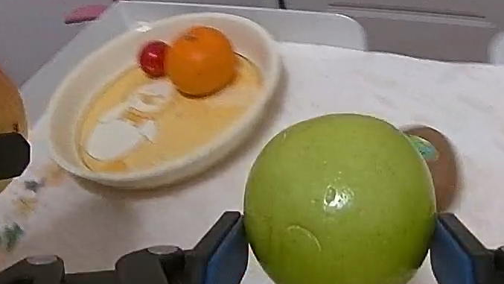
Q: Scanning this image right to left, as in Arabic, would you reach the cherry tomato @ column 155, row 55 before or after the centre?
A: After.
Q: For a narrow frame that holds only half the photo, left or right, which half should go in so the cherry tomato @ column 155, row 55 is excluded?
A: Right.
